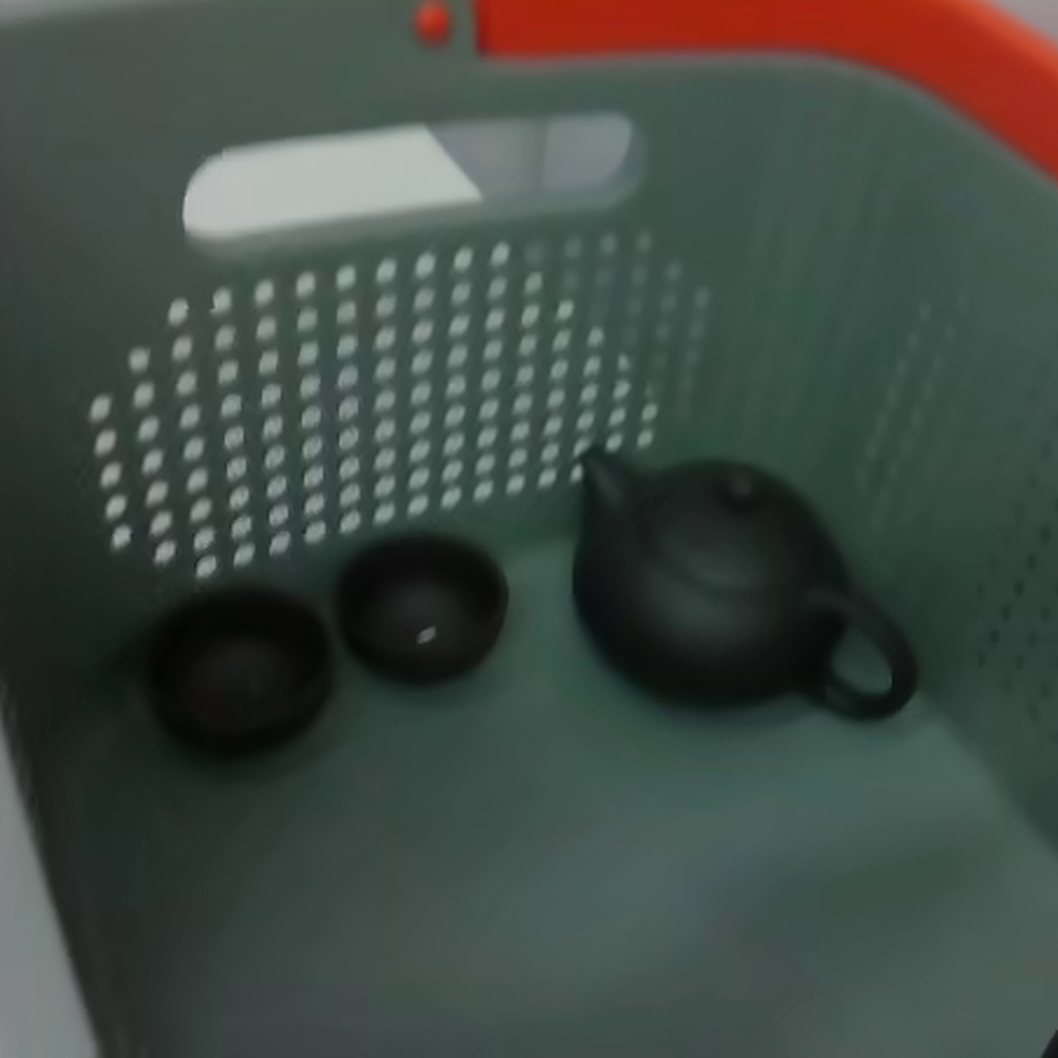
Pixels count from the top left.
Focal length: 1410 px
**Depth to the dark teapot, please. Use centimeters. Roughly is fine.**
39

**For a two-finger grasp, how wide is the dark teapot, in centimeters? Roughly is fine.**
8

